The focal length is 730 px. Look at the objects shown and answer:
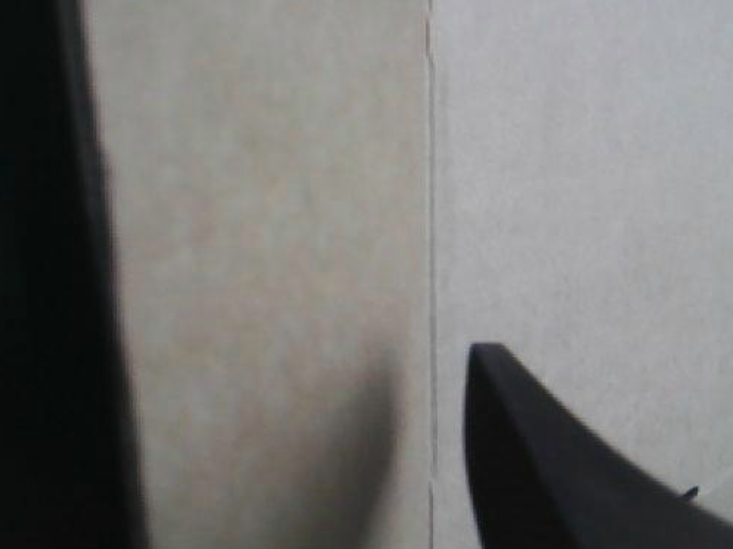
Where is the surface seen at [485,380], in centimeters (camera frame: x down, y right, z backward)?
(1.5, 1.7, -10.5)

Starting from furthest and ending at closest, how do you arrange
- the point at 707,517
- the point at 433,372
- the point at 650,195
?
the point at 650,195 → the point at 433,372 → the point at 707,517

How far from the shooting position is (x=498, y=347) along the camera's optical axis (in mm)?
117

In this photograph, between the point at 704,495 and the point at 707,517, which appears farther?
the point at 704,495

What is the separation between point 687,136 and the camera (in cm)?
23.3

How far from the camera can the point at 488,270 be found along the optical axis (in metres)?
0.185

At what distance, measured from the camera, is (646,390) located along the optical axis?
240 mm

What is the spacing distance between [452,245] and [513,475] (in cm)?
8.9

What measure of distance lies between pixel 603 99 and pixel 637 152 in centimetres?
2.4

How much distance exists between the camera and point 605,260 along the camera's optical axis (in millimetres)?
215

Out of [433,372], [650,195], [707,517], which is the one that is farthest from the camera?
[650,195]

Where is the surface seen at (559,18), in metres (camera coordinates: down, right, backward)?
(-0.067, 0.050, -0.187)

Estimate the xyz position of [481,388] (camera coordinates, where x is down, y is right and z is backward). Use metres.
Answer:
(0.016, 0.016, -0.106)

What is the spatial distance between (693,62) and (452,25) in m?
0.105

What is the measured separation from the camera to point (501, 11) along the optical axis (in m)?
0.173

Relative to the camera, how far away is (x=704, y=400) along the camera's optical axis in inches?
10.42

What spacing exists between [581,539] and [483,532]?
0.045m

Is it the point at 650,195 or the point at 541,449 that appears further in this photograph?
the point at 650,195

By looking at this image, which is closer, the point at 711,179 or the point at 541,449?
the point at 541,449

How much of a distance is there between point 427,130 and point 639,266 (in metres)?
0.103

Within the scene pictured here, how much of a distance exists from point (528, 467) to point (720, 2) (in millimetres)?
205

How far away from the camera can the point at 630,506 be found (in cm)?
7.5

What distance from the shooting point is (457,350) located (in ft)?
0.596
